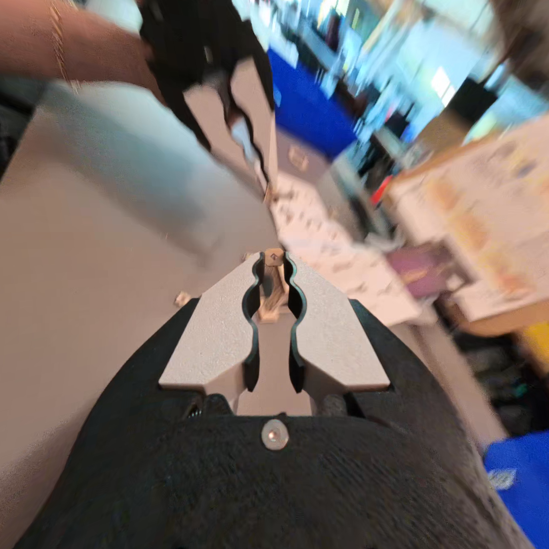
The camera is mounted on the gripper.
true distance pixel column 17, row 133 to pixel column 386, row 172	2.21 meters
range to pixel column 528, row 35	4.49 meters
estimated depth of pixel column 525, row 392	1.25 meters
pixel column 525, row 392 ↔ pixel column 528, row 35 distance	7.17 meters
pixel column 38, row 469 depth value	0.12 meters
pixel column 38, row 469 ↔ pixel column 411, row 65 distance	6.64 meters
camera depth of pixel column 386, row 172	1.94 meters
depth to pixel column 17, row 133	0.84 meters
